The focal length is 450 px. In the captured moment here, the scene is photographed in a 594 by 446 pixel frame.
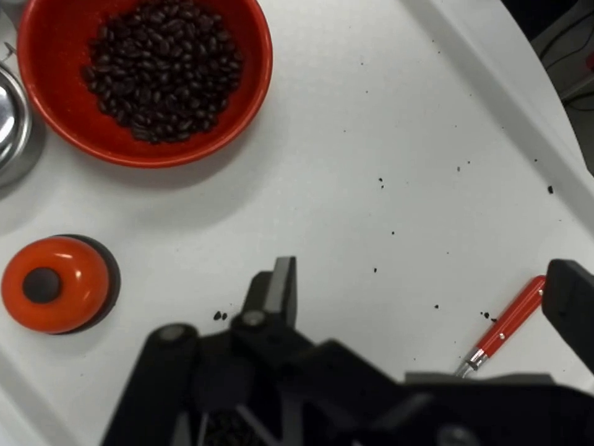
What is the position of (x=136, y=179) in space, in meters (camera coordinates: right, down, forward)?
(-0.123, -0.033, 0.362)

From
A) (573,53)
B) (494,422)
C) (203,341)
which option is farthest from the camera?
(573,53)

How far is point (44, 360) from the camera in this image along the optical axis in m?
0.34

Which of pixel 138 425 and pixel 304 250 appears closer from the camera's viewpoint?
pixel 138 425

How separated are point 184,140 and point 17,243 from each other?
14.2 cm

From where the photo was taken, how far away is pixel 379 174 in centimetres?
37.6

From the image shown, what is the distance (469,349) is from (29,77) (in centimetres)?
37.6

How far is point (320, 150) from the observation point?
37.6 centimetres

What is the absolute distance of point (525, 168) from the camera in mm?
386

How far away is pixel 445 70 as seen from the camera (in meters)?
0.39

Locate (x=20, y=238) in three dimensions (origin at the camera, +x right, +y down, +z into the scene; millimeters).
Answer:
(-202, 12, 351)

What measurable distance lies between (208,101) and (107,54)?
83 millimetres

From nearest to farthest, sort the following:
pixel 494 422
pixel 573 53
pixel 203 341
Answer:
pixel 494 422, pixel 203 341, pixel 573 53

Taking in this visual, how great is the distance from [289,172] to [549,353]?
264 millimetres

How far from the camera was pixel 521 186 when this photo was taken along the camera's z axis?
0.38 metres

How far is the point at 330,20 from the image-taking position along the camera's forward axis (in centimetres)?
39.2

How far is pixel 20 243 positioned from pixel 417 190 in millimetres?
308

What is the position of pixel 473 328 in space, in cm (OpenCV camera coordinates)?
(14.5, 8.7, 36.4)

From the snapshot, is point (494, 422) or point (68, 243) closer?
point (494, 422)

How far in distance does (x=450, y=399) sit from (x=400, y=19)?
38.1 centimetres

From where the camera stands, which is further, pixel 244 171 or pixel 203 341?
pixel 244 171

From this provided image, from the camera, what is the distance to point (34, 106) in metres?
0.31

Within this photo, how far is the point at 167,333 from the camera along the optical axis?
10.8 cm
